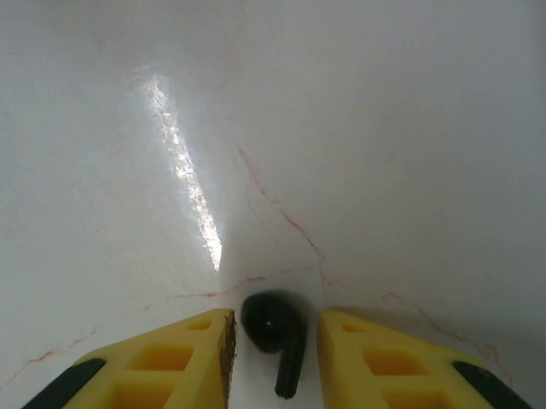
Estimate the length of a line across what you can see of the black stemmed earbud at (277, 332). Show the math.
Real size: about 2.5 cm
Edge pixels: (258, 293), (299, 376)
Size in pixels = sqrt((299 - 258)^2 + (376 - 293)^2) = 93 px
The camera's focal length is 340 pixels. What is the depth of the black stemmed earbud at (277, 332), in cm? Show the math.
Distance from the camera = focal length * real size / size in pixels = 340 * 2.5 / 93 = 9.1 cm
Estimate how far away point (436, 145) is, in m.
0.076
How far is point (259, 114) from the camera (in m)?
0.083
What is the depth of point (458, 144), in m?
0.075
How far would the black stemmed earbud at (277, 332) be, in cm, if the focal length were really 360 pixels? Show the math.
Distance from the camera = focal length * real size / size in pixels = 360 * 2.5 / 93 = 9.7 cm
